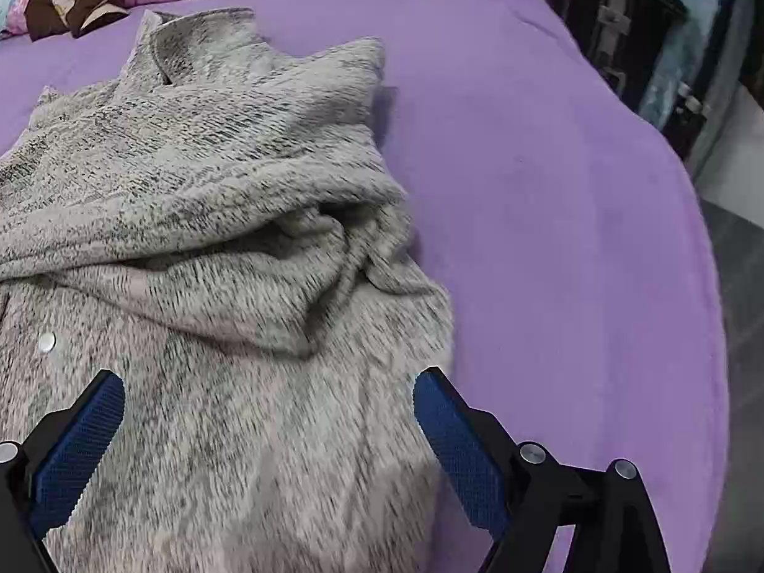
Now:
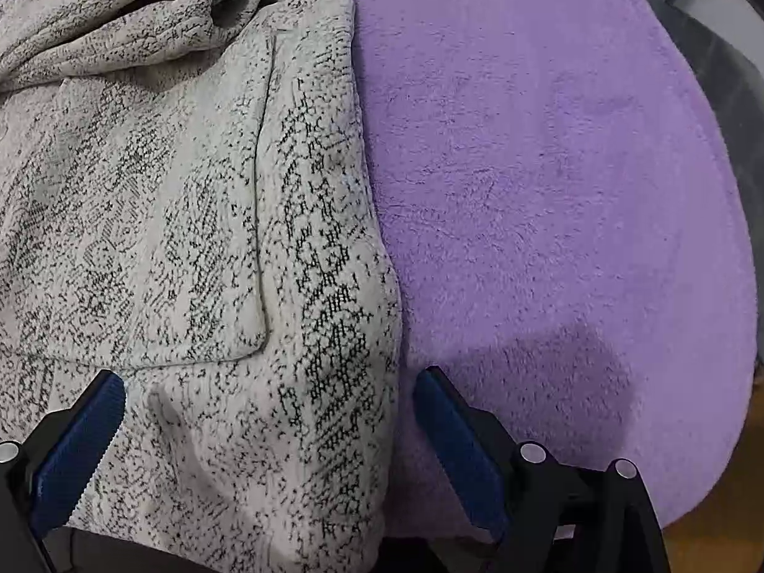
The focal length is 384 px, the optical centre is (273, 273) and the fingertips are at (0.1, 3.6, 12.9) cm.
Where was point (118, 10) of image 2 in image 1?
[187, 251]
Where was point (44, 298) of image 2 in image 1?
[124, 572]
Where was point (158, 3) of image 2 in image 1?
[237, 266]
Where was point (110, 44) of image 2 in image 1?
[179, 308]
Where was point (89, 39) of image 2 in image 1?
[154, 288]
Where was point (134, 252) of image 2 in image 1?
[211, 556]
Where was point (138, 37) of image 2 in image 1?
[214, 316]
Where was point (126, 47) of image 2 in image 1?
[199, 322]
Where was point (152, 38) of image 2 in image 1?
[230, 324]
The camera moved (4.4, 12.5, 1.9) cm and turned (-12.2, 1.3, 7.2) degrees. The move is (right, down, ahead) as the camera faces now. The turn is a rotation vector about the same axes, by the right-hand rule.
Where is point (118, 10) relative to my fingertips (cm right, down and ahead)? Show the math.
Same point in image 1: (187, 251)
Lens distortion: too large to triangulate
Depth ≈ 20.3 cm
Right of the camera ≈ -10.8 cm
Down from the camera ≈ -18.2 cm
Offset = (right, down, depth) − fingertips = (-10.8, -18.2, 20.3) − (0.1, 3.6, 12.9) = (-10.9, -21.8, 7.4) cm
If I closed now, would that point be between the fingertips? no
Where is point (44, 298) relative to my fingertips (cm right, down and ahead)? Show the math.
Same point in image 1: (124, 572)
Lens distortion: too large to triangulate
Depth ≈ 16.0 cm
Right of the camera ≈ -11.0 cm
Down from the camera ≈ 1.2 cm
Offset = (right, down, depth) − fingertips = (-11.0, 1.2, 16.0) − (0.1, 3.6, 12.9) = (-11.1, -2.4, 3.1) cm
If I closed now, would that point be between the fingertips? no
